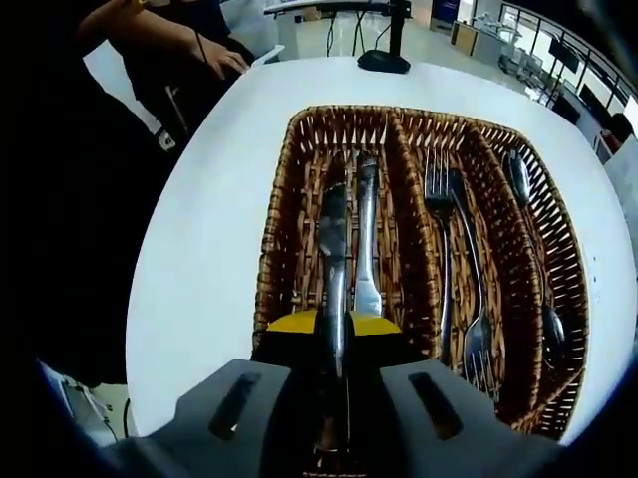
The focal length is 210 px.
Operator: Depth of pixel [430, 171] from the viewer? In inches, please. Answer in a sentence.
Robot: Pixel [430, 171] lies at roughly 6.9 inches from the camera.
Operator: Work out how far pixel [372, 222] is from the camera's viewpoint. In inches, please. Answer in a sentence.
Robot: From the lens, pixel [372, 222] is about 5.9 inches away.
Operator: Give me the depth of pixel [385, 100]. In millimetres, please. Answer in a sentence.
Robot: From the lens, pixel [385, 100] is about 255 millimetres away.
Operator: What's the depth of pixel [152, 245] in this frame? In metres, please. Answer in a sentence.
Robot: From the viewpoint of this photo, pixel [152, 245] is 0.164 metres away.
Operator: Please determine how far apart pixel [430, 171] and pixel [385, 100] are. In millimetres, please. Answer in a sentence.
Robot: Going straight from pixel [430, 171] to pixel [385, 100] covers 149 millimetres.
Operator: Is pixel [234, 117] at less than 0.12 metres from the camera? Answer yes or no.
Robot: No
